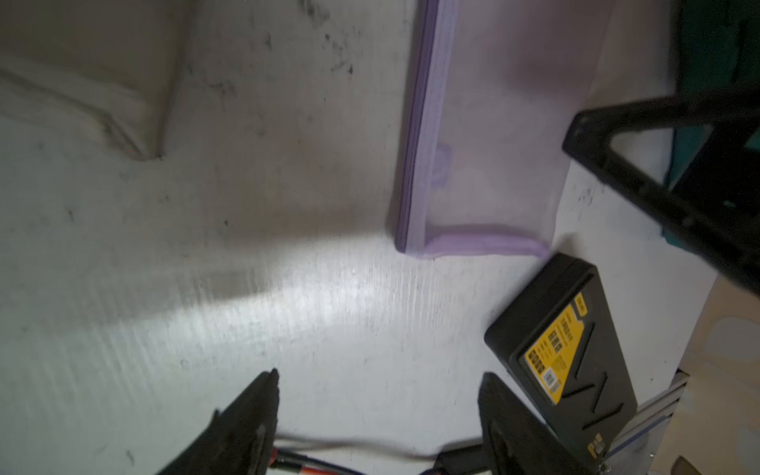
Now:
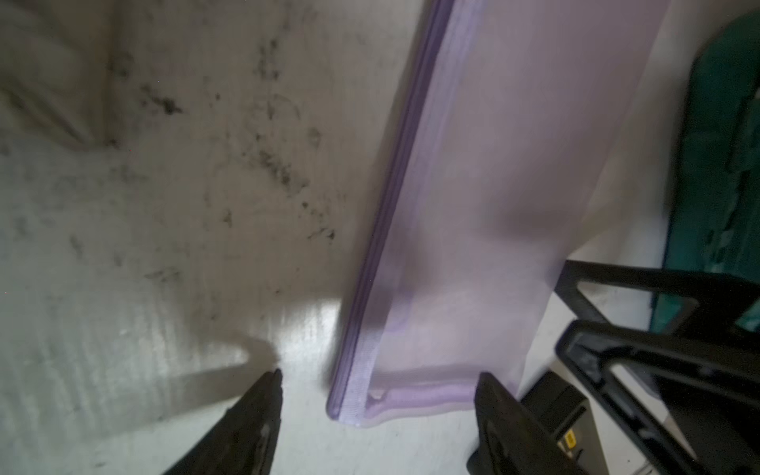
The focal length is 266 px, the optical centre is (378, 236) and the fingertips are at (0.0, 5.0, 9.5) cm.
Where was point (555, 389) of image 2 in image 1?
[564, 264]
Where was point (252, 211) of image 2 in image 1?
[286, 37]
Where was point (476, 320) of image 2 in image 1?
[504, 181]
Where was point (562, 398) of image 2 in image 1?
[571, 268]
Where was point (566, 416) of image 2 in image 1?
[575, 281]
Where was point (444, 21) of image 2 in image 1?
out of view
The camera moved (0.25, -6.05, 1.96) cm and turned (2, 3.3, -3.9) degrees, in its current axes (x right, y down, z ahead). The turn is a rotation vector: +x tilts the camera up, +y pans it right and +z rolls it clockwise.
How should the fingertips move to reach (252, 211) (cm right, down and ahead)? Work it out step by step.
Same point in image 1: (286, 37)
Lens distortion: small
Without the rotation = (286, 37) rotated by (-2, -3.3, 3.9) degrees = (285, 41)
Parallax in y = 41 - 211 = -170 px
Pixels from centre = 41 - 236 = -195 px
Depth = (focal length × move down - pixels from centre × move ahead) / parallax = (266 × (-6.05) - (-195) × 1.96) / (-170) = (-1609.3 - (-382.2)) / (-170) = -1227.1 / (-170) = 7.2 cm
Right of the camera = (x - centre x) × depth / focal length = (252 - 378) × 7.2 / 266 = -3.4 cm
Down from the camera = (y - centre y) × depth / focal length = (211 - 236) × 7.2 / 266 = -0.7 cm
Offset = (right, down, depth) - fingertips = (-3.4, -0.7, 7.2) - (0.0, 5.0, 9.5) = (-3.4, -5.7, -2.3) cm
Between the fingers? no
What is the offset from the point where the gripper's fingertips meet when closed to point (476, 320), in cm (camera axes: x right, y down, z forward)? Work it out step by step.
Same point in image 1: (504, 181)
Lens distortion: small
Without the rotation = (504, 181) rotated by (-2, -3.3, 3.9) degrees = (488, 200)
Parallax in y = 200 - 320 = -120 px
Pixels from centre = 200 - 236 = -36 px
Depth = (focal length × move down - pixels from centre × move ahead) / parallax = (266 × (-6.05) - (-36) × 1.96) / (-120) = (-1609.3 - (-70.56)) / (-120) = -1538.74 / (-120) = 12.8 cm
Right of the camera ≈ 4.7 cm
Down from the camera ≈ 3.8 cm
Offset = (right, down, depth) - fingertips = (4.7, 3.8, 12.8) - (0.0, 5.0, 9.5) = (4.7, -1.2, 3.3) cm
Between the fingers? no
